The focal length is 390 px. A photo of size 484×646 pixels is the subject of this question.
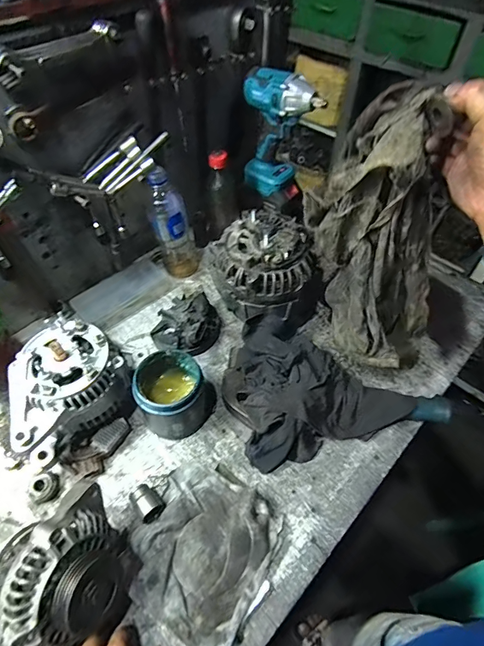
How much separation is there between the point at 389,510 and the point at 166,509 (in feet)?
3.444

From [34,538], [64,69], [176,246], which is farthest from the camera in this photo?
[176,246]

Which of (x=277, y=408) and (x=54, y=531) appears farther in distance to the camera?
(x=277, y=408)

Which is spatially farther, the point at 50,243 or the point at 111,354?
the point at 50,243

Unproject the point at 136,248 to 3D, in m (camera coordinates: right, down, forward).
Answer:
(-0.213, -0.150, 0.796)

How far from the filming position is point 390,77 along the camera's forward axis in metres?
1.260

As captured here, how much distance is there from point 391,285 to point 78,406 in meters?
0.419

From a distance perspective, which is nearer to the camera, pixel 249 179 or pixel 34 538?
pixel 34 538

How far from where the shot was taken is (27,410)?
0.465 m

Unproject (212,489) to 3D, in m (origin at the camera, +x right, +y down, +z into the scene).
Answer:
(-0.036, 0.208, 0.491)

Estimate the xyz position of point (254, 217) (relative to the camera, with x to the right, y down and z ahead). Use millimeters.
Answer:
(18, -155, 577)

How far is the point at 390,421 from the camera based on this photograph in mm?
566

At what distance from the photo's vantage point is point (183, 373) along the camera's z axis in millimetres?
578

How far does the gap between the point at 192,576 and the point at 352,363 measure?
37.5 cm

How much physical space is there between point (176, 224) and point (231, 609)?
532 mm

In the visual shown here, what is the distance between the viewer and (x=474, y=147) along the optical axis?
34.4cm

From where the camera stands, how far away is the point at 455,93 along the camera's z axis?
339 millimetres

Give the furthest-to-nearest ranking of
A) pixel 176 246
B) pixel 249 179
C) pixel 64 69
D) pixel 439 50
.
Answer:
pixel 439 50 > pixel 249 179 > pixel 176 246 > pixel 64 69

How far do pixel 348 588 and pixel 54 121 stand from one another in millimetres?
1348

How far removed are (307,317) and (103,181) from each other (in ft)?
1.291

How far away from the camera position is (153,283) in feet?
2.375

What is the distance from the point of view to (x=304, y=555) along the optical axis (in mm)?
477

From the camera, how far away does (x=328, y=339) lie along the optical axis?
67.2cm
